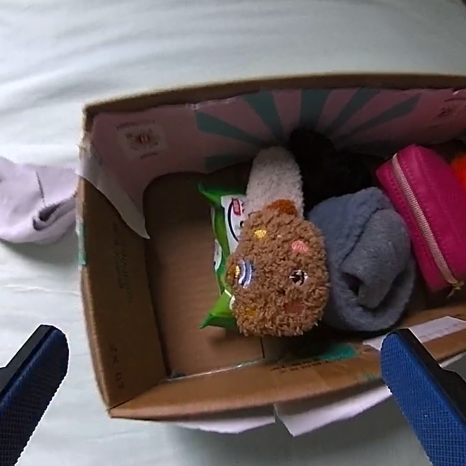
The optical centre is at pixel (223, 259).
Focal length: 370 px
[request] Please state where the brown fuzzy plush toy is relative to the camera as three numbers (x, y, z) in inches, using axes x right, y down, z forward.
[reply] (1.0, 1.0, 7.2)
